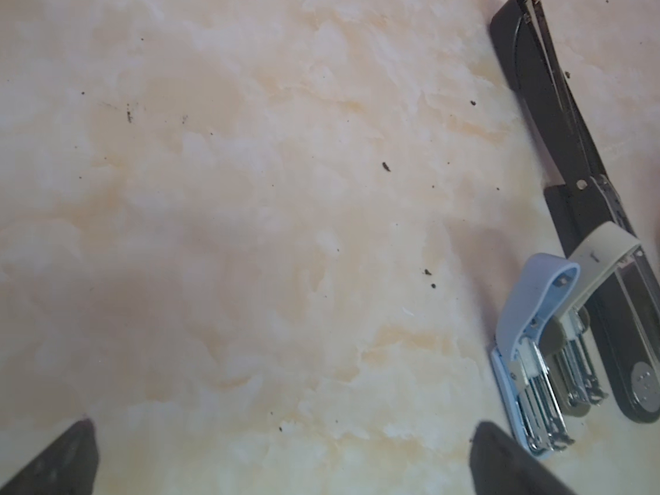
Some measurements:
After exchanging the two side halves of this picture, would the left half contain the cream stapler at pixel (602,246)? Yes
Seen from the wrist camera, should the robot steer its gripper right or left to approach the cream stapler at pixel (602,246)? Right
